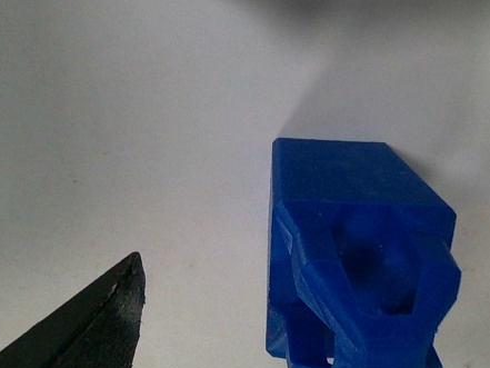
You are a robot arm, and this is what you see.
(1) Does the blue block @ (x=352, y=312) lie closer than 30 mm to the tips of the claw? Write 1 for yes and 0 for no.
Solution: 1
